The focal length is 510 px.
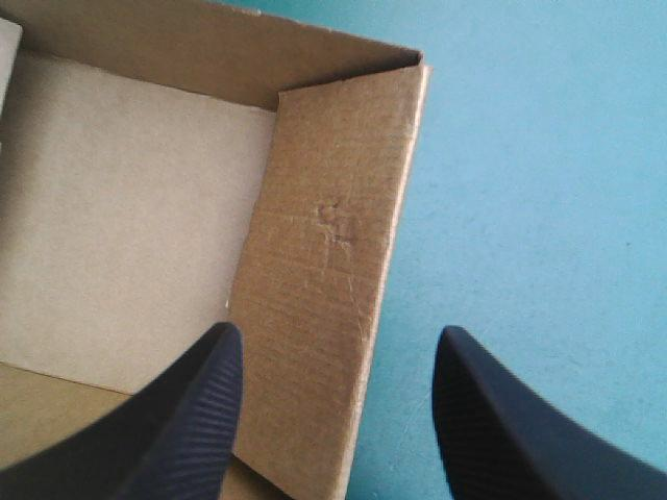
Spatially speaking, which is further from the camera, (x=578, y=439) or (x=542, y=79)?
(x=542, y=79)

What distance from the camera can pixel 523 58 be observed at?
0.319m

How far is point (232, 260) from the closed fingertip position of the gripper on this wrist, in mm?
186

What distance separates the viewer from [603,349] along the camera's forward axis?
0.984 feet

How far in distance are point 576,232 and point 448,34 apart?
0.469 feet

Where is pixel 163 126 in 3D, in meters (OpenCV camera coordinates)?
(-0.099, -0.058, 0.301)

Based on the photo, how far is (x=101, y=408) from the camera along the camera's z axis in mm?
260

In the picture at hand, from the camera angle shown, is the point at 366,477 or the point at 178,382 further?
the point at 366,477

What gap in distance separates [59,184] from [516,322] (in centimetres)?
27.4

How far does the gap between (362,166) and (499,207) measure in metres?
0.135

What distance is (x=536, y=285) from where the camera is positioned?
304 millimetres

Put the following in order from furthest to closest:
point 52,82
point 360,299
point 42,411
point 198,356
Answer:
point 52,82 → point 42,411 → point 360,299 → point 198,356

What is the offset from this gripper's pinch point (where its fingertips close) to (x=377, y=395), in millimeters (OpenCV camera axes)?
(25, 65, 174)

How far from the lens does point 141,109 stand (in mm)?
301

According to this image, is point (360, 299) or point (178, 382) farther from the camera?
point (360, 299)

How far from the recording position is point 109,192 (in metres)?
0.297

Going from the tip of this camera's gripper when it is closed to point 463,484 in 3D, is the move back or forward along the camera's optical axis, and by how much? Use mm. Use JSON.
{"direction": "back", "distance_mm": 23}

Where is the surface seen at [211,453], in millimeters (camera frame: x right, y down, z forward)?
(-23, 43, 98)

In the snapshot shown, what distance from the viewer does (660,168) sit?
1.021 feet

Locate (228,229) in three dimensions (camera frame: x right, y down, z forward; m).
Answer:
(-0.060, 0.002, 0.299)

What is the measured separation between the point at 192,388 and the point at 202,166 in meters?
0.227

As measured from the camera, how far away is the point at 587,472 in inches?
2.61

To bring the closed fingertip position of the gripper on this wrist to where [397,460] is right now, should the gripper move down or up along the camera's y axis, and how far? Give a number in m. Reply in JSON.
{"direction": "down", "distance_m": 0.101}

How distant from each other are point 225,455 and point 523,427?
0.204 ft

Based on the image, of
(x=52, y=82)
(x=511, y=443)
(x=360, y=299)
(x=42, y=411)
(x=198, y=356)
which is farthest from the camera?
(x=52, y=82)

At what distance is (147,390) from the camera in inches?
3.46

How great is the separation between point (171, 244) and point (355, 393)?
16.0cm
